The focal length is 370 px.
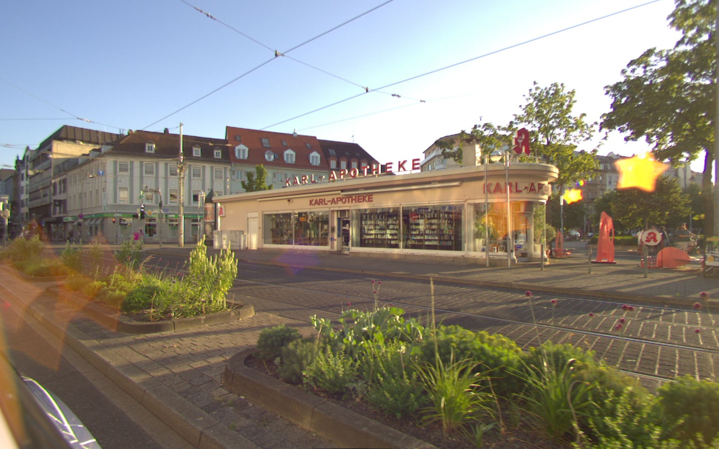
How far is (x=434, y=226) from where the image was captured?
46.3 metres

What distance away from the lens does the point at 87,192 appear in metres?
54.2

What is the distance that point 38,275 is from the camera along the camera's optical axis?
1052cm

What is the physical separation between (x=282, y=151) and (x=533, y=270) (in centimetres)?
5214

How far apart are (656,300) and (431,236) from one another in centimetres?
3005

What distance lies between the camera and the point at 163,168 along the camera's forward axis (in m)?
50.7

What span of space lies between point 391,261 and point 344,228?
16.6 ft

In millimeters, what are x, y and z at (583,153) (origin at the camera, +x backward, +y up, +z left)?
(-20470, 3734, -12572)

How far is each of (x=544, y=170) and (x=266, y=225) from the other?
58.6 ft

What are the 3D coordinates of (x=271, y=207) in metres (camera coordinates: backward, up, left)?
(-25.15, 1.01, 5.57)

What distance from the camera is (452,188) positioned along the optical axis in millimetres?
16458

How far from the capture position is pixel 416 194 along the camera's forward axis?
1768cm

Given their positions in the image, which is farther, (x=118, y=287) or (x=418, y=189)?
(x=418, y=189)

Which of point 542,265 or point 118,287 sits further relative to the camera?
point 542,265

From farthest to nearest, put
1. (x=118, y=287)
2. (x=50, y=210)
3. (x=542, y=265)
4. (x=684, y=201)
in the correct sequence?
(x=50, y=210) → (x=684, y=201) → (x=542, y=265) → (x=118, y=287)

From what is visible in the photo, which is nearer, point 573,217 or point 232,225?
point 232,225

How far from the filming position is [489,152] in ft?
47.9

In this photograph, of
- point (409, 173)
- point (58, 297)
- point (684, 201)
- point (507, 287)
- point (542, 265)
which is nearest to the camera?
point (58, 297)

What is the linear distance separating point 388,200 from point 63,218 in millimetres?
67134

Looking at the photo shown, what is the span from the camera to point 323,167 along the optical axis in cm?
6069

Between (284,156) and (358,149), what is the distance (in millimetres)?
15793

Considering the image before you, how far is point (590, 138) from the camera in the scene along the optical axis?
2053 centimetres

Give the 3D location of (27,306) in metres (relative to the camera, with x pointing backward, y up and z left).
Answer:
(-6.93, -1.51, 6.06)
